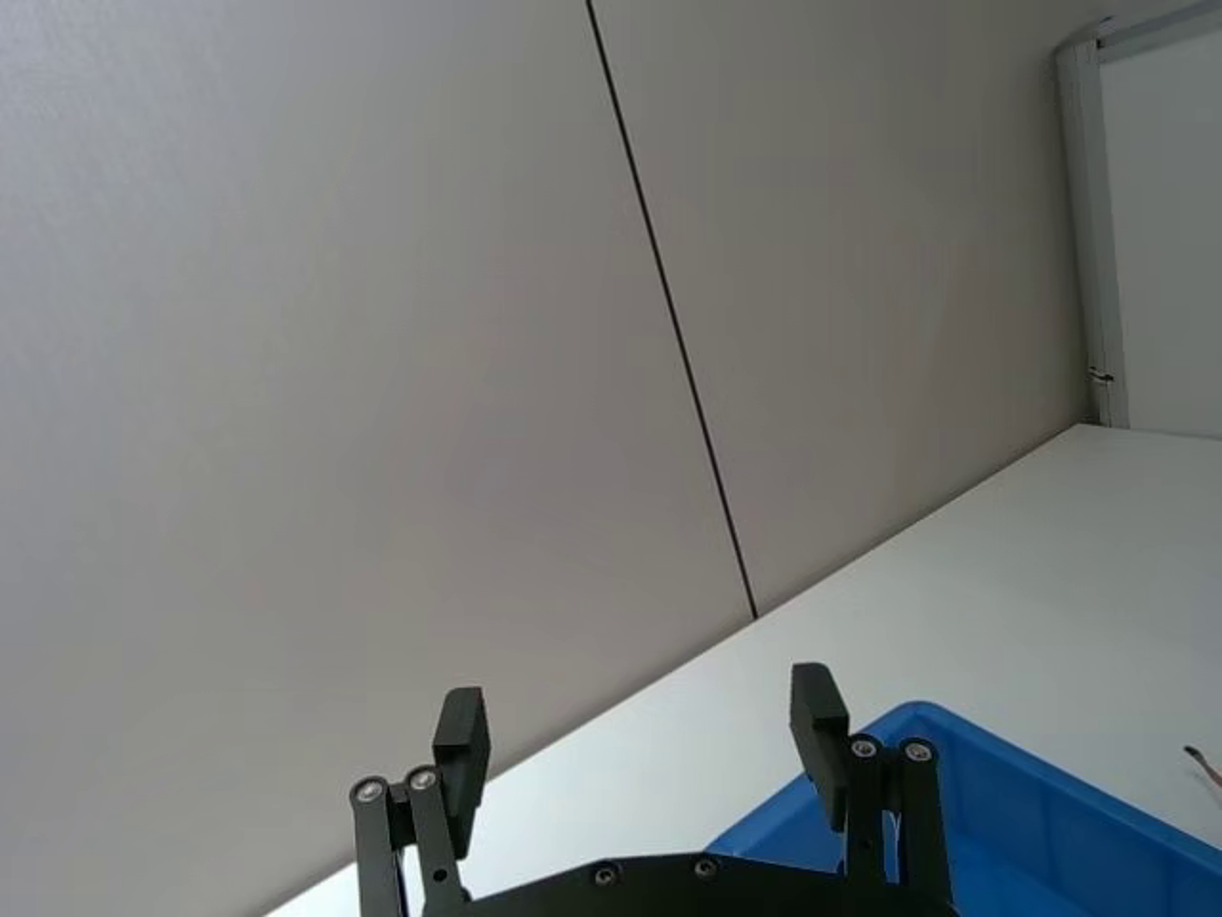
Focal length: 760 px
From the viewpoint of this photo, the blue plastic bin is 33 cm away.
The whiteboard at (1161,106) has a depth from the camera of 60 cm.
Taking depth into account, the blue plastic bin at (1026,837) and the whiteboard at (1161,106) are 58 cm apart.
